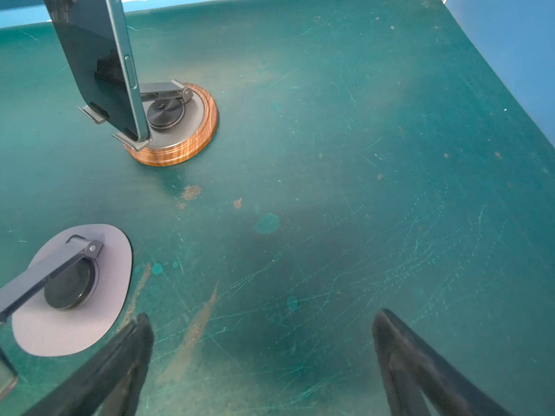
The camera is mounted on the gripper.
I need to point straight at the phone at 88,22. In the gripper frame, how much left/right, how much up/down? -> Left 9.3 centimetres, up 10.8 centimetres.
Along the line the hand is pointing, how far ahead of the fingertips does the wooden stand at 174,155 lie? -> 13.2 centimetres.
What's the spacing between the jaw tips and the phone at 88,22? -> 17.1 centimetres.
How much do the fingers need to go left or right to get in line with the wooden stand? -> Left 7.0 centimetres.
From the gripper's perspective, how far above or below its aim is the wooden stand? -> Up 2.4 centimetres.
